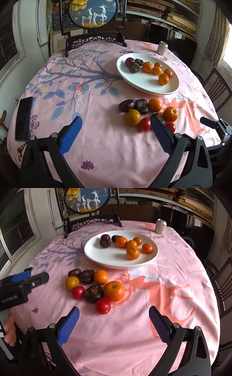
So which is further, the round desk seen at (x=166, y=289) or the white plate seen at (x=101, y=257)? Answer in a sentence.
The white plate is further.
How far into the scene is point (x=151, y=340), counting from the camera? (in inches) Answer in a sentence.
It's 5.2 in away.
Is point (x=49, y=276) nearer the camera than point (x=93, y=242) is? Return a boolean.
true
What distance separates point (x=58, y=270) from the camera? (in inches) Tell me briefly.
Roughly 10.5 in.
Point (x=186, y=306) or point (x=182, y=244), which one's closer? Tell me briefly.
Going with point (x=186, y=306).
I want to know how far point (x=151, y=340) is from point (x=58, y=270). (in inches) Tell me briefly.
About 13.2 in apart.
